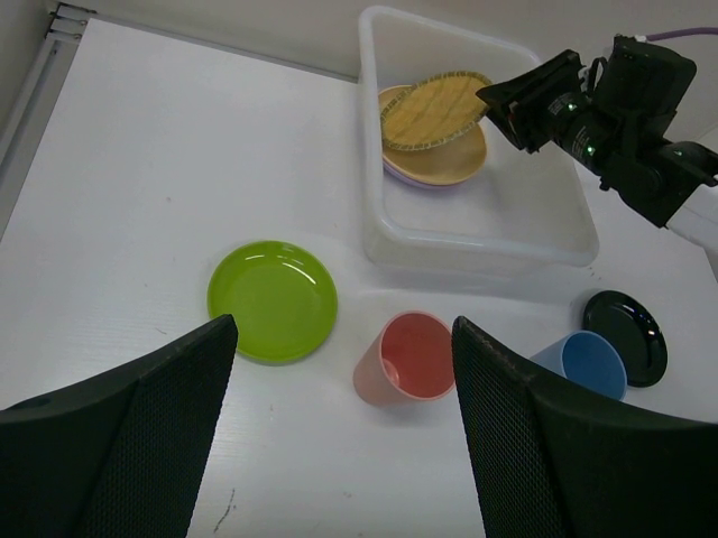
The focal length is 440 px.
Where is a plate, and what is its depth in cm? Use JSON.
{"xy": [277, 290], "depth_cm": 53.3}
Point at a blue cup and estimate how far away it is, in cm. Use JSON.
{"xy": [581, 358], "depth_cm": 51.6}
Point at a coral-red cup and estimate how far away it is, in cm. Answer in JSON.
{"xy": [407, 367], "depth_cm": 51.2}
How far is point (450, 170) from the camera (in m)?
0.654
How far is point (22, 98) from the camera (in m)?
0.555
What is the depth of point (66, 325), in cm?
45.3
